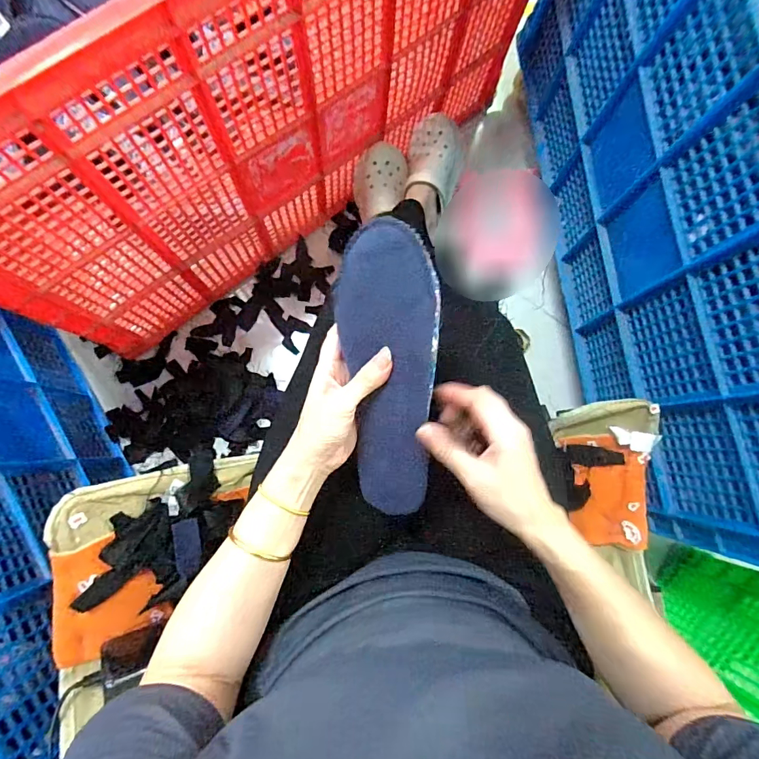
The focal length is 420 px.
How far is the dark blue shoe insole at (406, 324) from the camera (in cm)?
36.4
